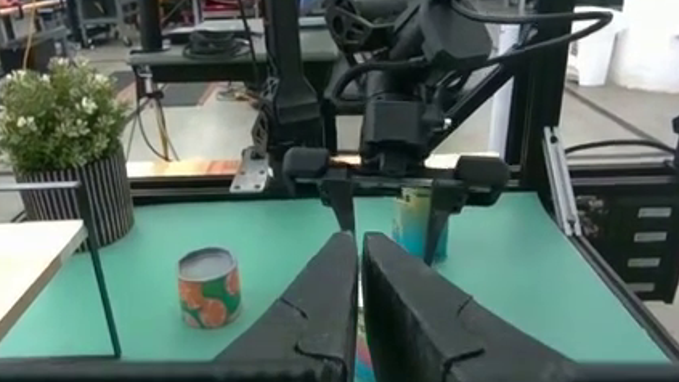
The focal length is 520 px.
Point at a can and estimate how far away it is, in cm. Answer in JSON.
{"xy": [207, 268], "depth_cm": 51.9}
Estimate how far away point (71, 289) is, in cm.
59.1
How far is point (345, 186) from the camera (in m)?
0.440
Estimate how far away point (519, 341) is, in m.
0.062
